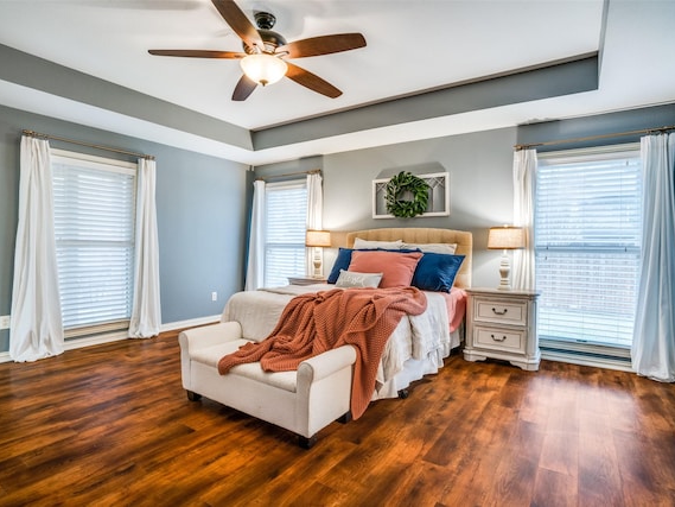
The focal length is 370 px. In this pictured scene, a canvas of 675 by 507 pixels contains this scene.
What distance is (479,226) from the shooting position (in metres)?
4.11

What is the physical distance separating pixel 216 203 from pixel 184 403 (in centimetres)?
342

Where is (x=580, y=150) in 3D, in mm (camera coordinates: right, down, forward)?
(2309, -980, 3540)

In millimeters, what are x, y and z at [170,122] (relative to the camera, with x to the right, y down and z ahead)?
(-1852, -1444, 4150)

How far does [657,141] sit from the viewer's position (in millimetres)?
3149

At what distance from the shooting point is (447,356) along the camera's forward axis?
12.2 feet

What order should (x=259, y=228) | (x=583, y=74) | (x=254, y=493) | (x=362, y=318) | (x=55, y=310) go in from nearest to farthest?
1. (x=254, y=493)
2. (x=362, y=318)
3. (x=583, y=74)
4. (x=55, y=310)
5. (x=259, y=228)

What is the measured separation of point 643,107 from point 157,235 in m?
5.25

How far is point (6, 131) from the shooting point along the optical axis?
139 inches

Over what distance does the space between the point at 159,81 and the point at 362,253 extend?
259cm

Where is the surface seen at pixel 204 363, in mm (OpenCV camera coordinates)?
(-907, 753, 2557)

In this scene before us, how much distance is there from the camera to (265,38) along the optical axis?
8.47ft

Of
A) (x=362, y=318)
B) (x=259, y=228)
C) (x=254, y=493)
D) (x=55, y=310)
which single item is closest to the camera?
(x=254, y=493)

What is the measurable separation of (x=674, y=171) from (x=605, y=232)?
69 centimetres

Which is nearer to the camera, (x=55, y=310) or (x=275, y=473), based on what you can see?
(x=275, y=473)

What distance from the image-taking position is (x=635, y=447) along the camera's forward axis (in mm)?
2094

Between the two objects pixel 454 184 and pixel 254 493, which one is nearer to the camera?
pixel 254 493

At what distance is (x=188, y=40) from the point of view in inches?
113

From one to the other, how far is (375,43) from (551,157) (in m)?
2.12

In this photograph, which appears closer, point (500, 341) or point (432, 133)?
point (500, 341)

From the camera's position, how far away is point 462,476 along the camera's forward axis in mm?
1818

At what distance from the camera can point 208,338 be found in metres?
2.79

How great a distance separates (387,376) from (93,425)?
1.87 metres
